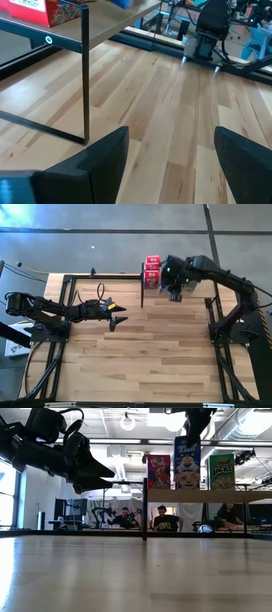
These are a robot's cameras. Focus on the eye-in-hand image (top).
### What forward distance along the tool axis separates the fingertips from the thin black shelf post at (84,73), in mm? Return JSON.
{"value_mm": 95}

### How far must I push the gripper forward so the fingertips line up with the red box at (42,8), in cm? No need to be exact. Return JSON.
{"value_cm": 10}

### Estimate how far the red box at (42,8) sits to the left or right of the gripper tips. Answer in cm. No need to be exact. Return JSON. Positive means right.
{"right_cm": -12}

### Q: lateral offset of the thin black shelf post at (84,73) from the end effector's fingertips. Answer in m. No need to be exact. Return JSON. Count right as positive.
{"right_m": -0.09}

